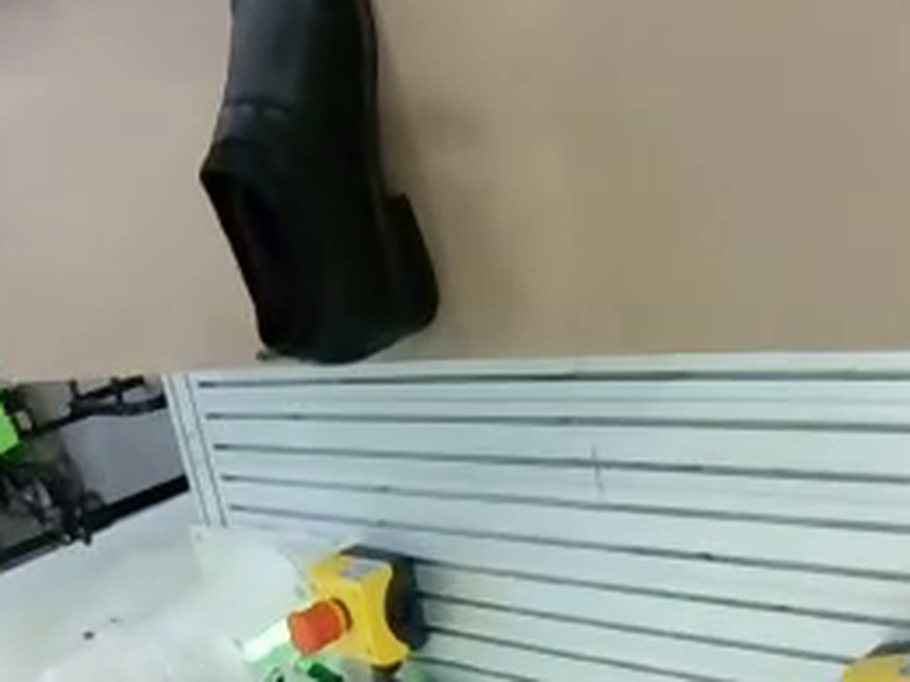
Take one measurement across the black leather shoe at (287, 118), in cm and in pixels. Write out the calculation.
Actual size ≈ 8.8 cm
Opposite edges: (215, 136), (375, 98)
Size in the image = √((375 - 215)² + (136 - 98)²) = 164 px
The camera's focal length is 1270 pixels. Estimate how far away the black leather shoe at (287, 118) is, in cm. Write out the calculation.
Distance from the camera = focal length × actual size / size in the image = 1270 × 8.8 / 164 = 68.1 cm
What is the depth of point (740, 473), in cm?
76.7
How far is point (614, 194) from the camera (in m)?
0.586
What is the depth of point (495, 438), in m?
0.908
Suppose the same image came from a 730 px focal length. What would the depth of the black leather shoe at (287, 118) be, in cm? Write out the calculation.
Distance from the camera = focal length × actual size / size in the image = 730 × 8.8 / 164 = 39.2 cm
